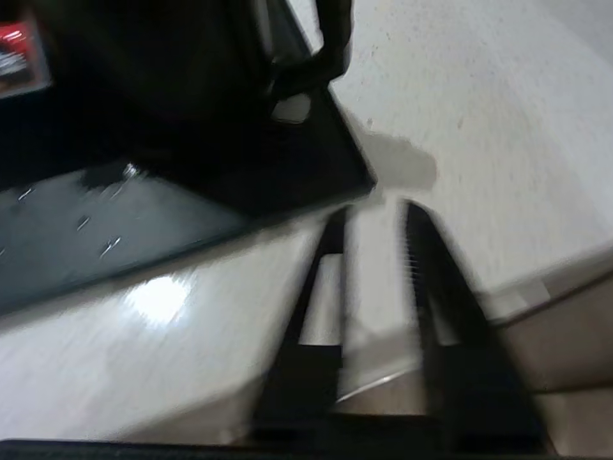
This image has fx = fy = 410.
The spot at (x=273, y=190) — depth? Answer in a sentence.

I'd estimate 30.3 centimetres.

Estimate the distance between the camera and the spot at (x=183, y=245). Tell me briefly.

28.9 centimetres, roughly.

Estimate the true distance between the spot at (x=545, y=271) and the spot at (x=440, y=170). Tell me briefly.

10.8 centimetres

how far between the spot at (x=273, y=190) and the spot at (x=183, y=245)
Tell me briefly.

Roughly 7.2 centimetres.

Say the depth of the spot at (x=545, y=271). Answer in a sentence.

I'd estimate 28.4 centimetres.

